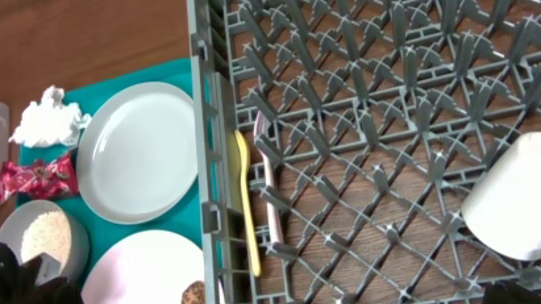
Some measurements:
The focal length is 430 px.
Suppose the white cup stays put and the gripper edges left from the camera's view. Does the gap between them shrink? No.
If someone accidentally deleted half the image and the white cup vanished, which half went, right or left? Right.
